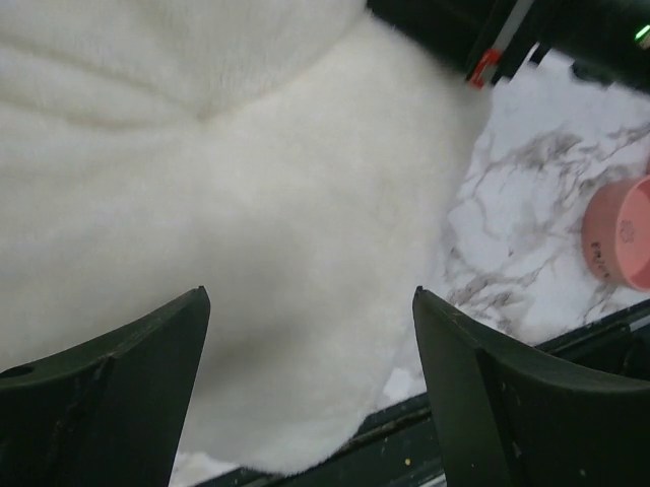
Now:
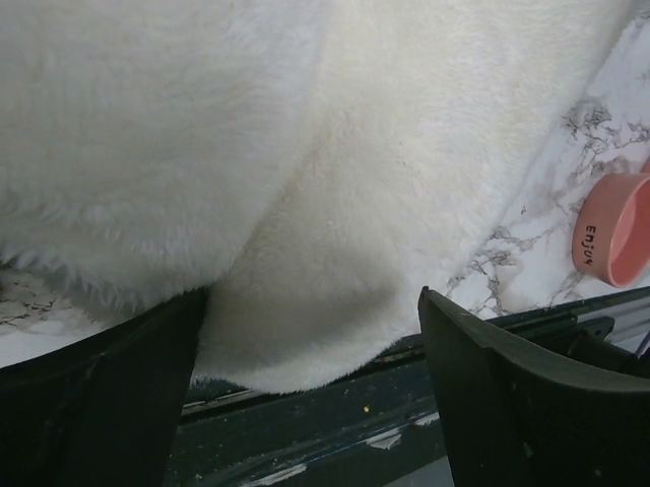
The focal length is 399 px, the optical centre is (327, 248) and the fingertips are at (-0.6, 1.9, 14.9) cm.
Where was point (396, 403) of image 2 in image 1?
[437, 451]
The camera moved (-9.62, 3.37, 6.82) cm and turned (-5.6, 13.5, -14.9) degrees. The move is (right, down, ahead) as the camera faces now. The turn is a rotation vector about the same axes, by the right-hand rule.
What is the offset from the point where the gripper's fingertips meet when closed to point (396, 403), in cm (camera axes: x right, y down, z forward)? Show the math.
In image 1: (437, 451)
Lens distortion: small
With the camera's turn undone = (437, 451) rotated by (5.6, -13.5, 14.9) degrees = (292, 409)
Parallax in x = 292 - 396 = -104 px
Pixels from centre = 292 - 327 = -35 px
Depth = (focal length * move right - pixels from centre * move ahead) / parallax = (399 * (-9.62) - (-35) * 6.82) / (-104) = (-3838.38 - (-238.7)) / (-104) = -3599.68 / (-104) = 34.6 cm
Right of the camera = (x - centre x) * depth / focal length = (396 - 327) * 34.6 / 399 = 6.0 cm
Down from the camera = (y - centre y) * depth / focal length = (403 - 248) * 34.6 / 399 = 13.4 cm
Offset = (right, down, depth) - fingertips = (6.0, 13.4, 34.6) - (-0.6, 1.9, 14.9) = (6.6, 11.5, 19.7) cm
Between the fingers? no
